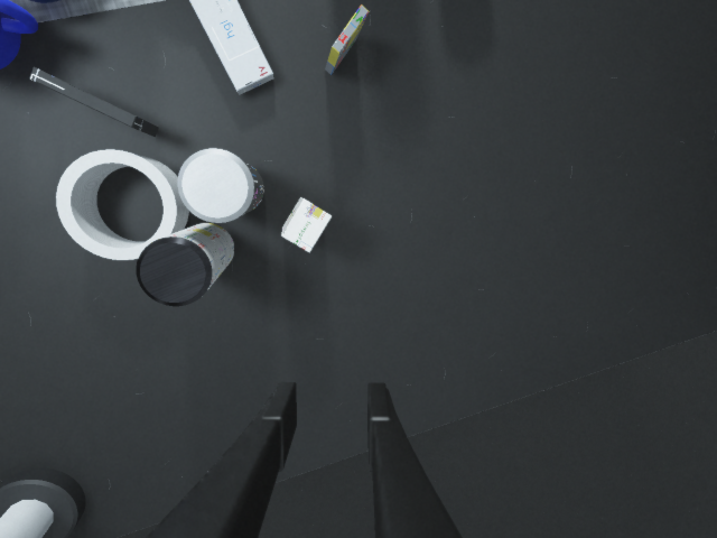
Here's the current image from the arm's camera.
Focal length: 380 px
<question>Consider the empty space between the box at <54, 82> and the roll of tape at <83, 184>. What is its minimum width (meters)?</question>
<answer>0.021</answer>
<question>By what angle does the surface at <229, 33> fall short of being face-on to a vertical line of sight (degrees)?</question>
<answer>0</answer>
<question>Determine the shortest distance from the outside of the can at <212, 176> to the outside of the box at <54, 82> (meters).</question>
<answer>0.065</answer>
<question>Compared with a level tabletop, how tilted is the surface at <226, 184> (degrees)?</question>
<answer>0</answer>
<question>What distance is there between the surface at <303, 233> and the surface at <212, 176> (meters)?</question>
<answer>0.091</answer>
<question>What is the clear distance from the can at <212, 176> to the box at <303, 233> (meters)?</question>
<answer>0.033</answer>
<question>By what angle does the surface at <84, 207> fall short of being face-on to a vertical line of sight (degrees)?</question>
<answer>90</answer>
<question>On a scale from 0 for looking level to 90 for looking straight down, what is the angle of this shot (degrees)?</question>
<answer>75</answer>
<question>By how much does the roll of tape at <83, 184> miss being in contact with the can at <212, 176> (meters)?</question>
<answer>0.025</answer>
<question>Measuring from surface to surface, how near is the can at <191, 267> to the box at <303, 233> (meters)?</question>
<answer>0.054</answer>
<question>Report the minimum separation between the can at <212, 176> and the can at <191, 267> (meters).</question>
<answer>0.018</answer>
